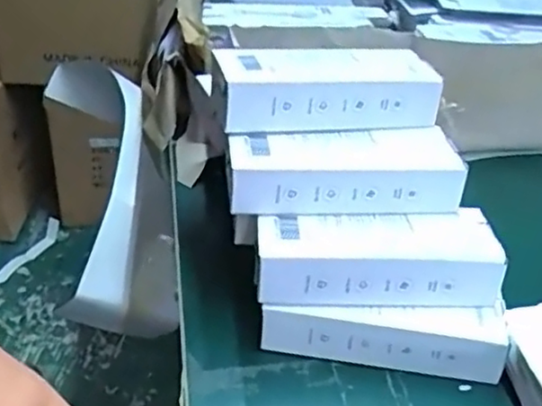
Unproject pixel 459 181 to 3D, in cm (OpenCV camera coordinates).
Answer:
(13.0, -1.5, 45.4)

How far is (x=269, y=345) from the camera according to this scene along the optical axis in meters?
0.45

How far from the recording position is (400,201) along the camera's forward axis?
460mm

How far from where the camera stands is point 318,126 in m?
0.48

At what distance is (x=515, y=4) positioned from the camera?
0.81 meters

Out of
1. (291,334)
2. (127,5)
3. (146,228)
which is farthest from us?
(127,5)

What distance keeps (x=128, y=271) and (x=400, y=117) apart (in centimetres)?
63.5

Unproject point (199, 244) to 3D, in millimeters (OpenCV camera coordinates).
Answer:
(-60, 35, 561)

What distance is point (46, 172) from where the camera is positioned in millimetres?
1762

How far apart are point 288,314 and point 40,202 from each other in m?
1.51

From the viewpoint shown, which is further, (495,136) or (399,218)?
(495,136)

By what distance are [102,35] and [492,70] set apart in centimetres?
111.0

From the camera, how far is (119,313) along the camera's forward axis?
1013 millimetres

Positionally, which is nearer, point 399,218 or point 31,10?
point 399,218

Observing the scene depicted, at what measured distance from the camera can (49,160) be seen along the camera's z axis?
5.749 feet

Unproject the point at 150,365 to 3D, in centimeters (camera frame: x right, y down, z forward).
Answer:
(-24.4, 32.8, 134.1)

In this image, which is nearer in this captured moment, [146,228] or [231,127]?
[231,127]

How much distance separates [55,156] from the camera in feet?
5.71

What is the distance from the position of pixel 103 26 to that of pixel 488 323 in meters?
1.28

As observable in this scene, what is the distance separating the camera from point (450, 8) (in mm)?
831

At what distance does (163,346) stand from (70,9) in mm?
784

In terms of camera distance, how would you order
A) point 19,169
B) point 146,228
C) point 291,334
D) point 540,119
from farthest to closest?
1. point 19,169
2. point 146,228
3. point 540,119
4. point 291,334

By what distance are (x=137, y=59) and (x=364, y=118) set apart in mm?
1199
